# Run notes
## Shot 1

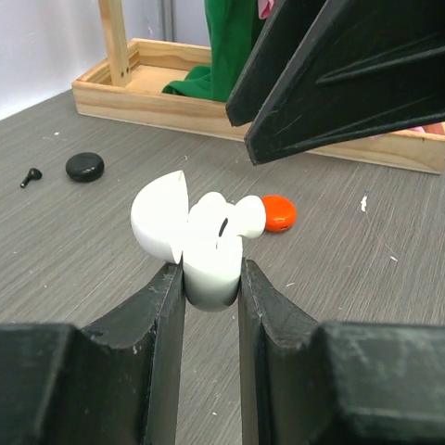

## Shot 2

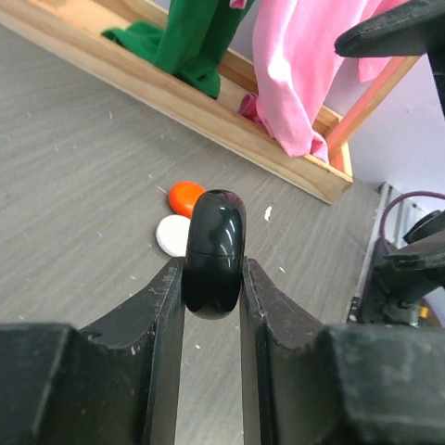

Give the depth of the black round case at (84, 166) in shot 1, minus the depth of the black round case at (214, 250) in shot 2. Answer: 34.8 centimetres.
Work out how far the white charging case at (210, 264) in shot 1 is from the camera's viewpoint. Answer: About 11.7 centimetres.
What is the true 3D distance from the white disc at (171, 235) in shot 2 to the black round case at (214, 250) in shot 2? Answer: About 25.6 centimetres.
